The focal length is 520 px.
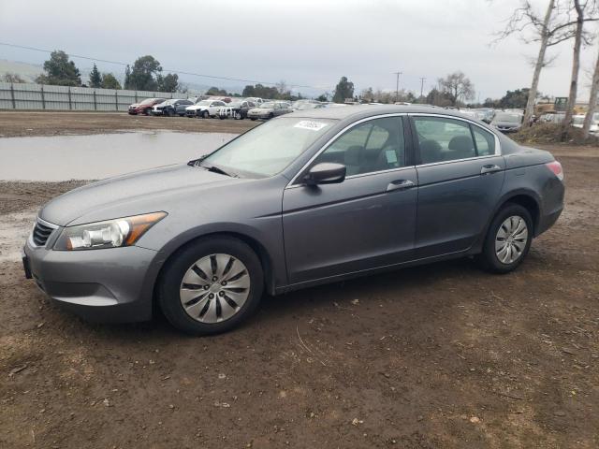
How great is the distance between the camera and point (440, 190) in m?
4.52

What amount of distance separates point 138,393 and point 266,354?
862mm

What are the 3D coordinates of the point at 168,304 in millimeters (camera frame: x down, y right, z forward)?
(536, -882, 3473)

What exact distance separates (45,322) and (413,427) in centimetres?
271

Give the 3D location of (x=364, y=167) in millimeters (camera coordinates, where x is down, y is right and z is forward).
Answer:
(-466, 535, 4262)

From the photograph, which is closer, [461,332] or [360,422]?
[360,422]

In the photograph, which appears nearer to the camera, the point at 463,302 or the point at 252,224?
the point at 252,224

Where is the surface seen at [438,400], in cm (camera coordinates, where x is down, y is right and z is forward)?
(103, 81, 301)

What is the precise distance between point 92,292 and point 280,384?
4.47ft

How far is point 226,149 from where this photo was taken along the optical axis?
498 cm

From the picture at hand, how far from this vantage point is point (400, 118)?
455 cm

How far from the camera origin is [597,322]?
4.13 meters

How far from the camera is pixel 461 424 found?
2.81 m

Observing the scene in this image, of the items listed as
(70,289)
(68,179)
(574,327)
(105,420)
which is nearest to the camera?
(105,420)

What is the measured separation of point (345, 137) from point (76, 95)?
178 ft

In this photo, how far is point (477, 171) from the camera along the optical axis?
4.78m

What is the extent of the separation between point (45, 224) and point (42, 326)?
2.42ft

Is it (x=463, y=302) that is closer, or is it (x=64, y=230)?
(x=64, y=230)

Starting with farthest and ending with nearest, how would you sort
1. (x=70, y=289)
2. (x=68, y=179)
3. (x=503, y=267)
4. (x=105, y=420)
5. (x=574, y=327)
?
(x=68, y=179), (x=503, y=267), (x=574, y=327), (x=70, y=289), (x=105, y=420)

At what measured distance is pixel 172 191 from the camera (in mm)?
3730

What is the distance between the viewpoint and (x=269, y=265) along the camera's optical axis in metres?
3.83

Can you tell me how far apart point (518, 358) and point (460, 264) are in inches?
80.8

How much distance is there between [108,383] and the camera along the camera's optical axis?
309 cm
